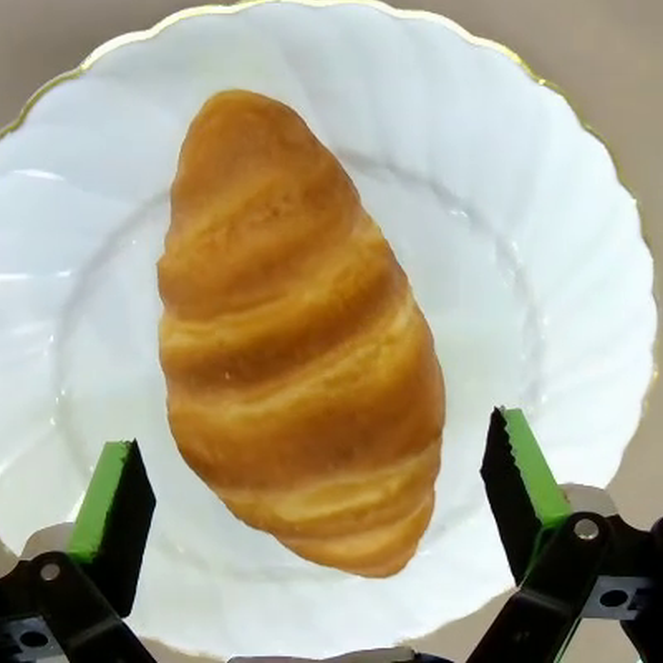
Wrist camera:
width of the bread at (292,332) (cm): 6.3
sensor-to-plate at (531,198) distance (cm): 14.8
